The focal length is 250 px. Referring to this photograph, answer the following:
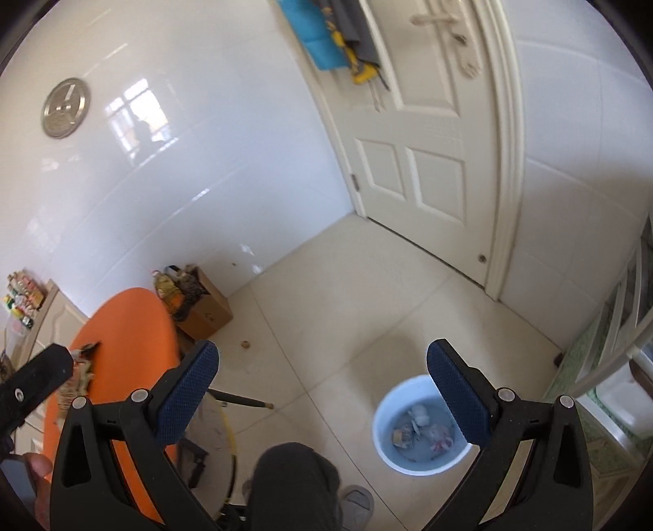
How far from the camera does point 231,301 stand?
1386 millimetres

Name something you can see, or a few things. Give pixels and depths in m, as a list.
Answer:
- cardboard box (208, 311): 1.159 m

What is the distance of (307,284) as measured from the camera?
50.00 inches

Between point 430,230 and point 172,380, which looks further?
point 430,230

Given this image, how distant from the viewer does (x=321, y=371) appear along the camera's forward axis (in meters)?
0.918

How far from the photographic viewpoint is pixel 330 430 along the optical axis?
0.740 meters

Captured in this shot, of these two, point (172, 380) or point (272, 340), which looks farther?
point (272, 340)

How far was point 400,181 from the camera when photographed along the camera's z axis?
100.1 cm

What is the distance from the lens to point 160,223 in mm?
1030

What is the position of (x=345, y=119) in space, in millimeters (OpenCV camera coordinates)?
(116, -676, 1004)

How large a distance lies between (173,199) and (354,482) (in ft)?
4.467

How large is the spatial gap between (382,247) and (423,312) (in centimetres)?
44.6

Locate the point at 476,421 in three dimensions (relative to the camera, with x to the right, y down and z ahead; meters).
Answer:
(0.052, 0.052, 0.061)

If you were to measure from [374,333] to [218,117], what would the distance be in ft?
3.830

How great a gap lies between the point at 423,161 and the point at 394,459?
3.091ft

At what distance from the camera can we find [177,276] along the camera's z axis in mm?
1143

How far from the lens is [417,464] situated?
51.0 cm

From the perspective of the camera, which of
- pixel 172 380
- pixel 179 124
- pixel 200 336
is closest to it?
pixel 172 380
